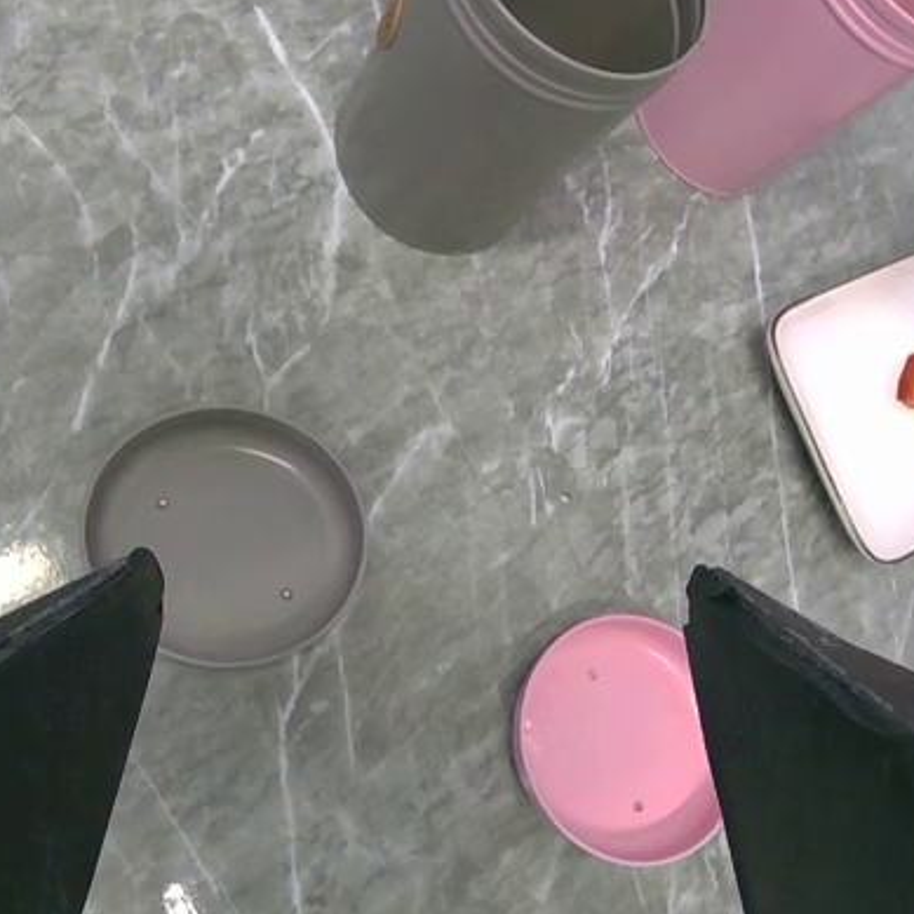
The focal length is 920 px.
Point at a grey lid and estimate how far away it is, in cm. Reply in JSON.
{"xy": [229, 534], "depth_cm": 39.1}
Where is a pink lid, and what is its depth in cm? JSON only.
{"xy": [626, 703], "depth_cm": 44.6}
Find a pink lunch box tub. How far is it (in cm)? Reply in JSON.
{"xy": [825, 34], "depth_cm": 41.8}
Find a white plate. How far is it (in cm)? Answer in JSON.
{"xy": [884, 480], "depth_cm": 53.0}
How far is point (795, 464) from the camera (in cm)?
52.7
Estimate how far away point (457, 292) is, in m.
0.462
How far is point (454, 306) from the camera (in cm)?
46.0
